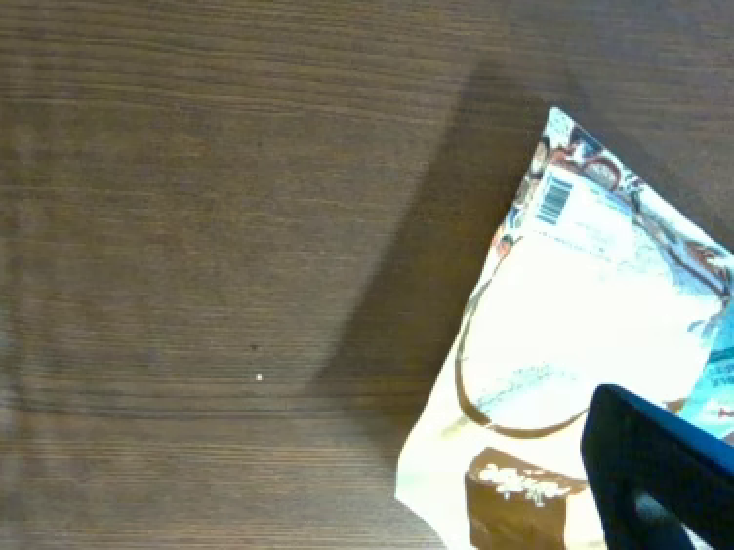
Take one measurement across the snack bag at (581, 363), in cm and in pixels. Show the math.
True size ≈ 11.5 cm
Opposite edges: (465, 311), (670, 403)
Apparent size = √((670 - 465)² + (403 - 311)²) = 225 px
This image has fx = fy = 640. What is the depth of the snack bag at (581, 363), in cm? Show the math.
Depth = focal length · true size / apparent size = 640 · 11.5 / 225 = 32.7 cm
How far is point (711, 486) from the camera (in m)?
0.069
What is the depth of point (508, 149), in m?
0.345
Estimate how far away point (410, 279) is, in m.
0.342
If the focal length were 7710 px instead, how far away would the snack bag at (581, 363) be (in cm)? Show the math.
Depth = focal length · true size / apparent size = 7710 · 11.5 / 225 = 394.1 cm
